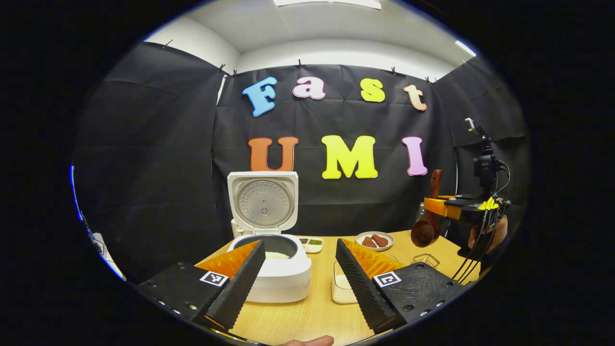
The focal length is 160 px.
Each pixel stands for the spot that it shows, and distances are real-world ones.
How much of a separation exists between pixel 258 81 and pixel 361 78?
732mm

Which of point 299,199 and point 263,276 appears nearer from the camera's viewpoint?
point 263,276

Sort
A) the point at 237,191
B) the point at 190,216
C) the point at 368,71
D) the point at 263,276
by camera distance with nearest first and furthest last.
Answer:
the point at 263,276, the point at 237,191, the point at 190,216, the point at 368,71

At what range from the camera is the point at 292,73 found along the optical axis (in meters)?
0.869

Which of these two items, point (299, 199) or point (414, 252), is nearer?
point (414, 252)

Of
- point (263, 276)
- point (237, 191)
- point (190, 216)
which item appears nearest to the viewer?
point (263, 276)

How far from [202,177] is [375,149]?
1.032m

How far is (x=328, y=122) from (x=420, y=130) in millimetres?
619

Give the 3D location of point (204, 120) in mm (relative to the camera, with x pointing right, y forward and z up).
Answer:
(-642, 749, 387)

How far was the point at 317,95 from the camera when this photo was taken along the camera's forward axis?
0.855 meters

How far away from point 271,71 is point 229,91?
0.345 meters

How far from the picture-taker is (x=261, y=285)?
0.750 feet

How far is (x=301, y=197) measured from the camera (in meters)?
0.836

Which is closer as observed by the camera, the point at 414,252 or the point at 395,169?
the point at 414,252

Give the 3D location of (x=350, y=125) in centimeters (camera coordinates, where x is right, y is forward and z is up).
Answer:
(25.8, 83.3, 33.0)

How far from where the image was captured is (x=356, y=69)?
81.1 cm

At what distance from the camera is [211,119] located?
797mm

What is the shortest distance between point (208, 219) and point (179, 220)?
20.5 centimetres

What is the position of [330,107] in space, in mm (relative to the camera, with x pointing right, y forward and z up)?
(144, 847, 462)

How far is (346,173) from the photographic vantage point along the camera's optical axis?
2.727 ft

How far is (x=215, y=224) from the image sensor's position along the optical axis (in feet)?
2.639

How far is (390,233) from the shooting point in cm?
67.4

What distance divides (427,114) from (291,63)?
109.7 cm
